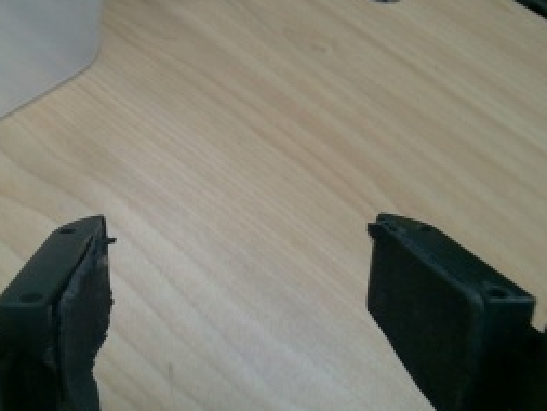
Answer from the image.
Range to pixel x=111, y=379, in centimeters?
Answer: 15.2 centimeters
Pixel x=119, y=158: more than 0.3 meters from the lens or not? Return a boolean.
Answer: false
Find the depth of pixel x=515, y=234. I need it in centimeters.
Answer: 24.9 centimeters
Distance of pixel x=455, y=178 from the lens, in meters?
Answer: 0.258 meters
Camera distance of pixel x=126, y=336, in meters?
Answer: 0.161 meters
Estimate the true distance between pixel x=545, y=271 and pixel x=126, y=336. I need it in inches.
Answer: 7.8 inches
